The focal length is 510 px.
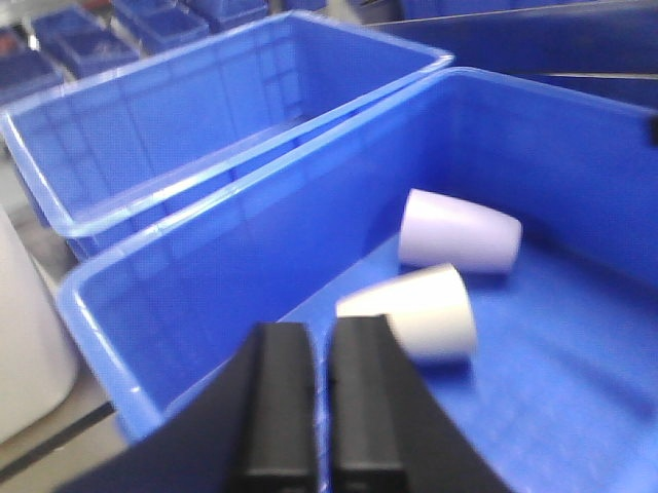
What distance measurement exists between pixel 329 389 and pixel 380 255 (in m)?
0.454

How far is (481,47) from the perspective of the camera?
60.4 cm

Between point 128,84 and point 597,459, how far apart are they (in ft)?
2.030

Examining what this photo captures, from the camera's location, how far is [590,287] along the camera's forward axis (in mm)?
469

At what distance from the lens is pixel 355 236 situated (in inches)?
20.08

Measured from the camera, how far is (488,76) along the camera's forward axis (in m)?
0.487

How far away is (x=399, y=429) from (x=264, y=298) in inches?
15.06

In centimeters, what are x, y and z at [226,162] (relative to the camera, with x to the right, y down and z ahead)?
(-7.8, -5.1, 43.1)

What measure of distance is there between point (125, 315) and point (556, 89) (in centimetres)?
39.9

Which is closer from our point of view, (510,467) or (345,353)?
(345,353)

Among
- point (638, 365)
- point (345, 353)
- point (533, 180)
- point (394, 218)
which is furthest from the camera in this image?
point (394, 218)

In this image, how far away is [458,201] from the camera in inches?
19.25

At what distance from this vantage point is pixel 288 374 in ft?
0.310

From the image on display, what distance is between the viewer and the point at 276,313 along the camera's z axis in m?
0.474

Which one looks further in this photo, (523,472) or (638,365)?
(638,365)

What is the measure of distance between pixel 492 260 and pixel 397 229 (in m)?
0.119

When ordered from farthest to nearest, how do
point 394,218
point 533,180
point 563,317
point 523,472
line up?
point 394,218 → point 533,180 → point 563,317 → point 523,472

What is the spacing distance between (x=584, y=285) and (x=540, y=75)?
0.235 metres

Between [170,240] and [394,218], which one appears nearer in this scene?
[170,240]

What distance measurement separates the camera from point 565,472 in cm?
34.6

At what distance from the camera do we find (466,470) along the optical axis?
6.8 cm

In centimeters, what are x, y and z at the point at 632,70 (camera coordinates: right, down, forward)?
(29.9, -14.5, 48.6)

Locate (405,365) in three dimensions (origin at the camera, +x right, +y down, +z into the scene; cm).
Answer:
(1.7, 2.7, 9.7)
